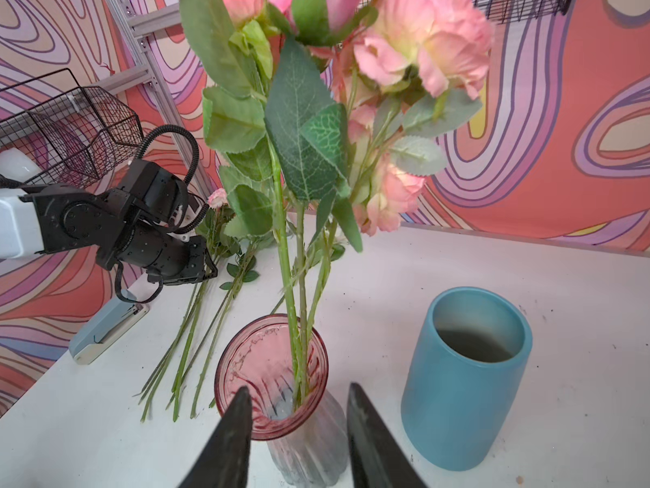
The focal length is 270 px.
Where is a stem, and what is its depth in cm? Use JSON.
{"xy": [300, 367], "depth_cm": 23.2}
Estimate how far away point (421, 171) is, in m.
0.149
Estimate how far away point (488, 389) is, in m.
0.207
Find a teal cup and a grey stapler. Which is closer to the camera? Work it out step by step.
Teal cup: pixel (471, 329), depth ≈ 26.1 cm
Grey stapler: pixel (118, 314), depth ≈ 57.1 cm
Compare the depths: 26.1 < 57.1
Closer: teal cup
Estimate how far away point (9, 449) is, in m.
0.462
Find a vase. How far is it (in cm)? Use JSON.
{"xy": [306, 460], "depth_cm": 29.5}
